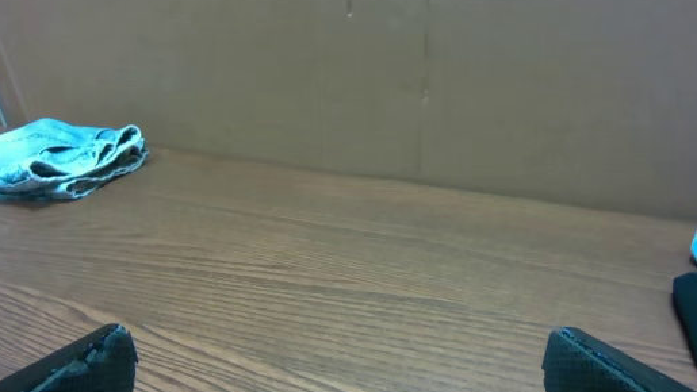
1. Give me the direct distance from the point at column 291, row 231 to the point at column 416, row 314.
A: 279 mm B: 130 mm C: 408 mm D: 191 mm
D
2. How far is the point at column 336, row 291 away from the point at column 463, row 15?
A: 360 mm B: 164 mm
A
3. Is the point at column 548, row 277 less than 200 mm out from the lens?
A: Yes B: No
B
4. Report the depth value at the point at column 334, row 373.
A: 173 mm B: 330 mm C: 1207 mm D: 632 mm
B
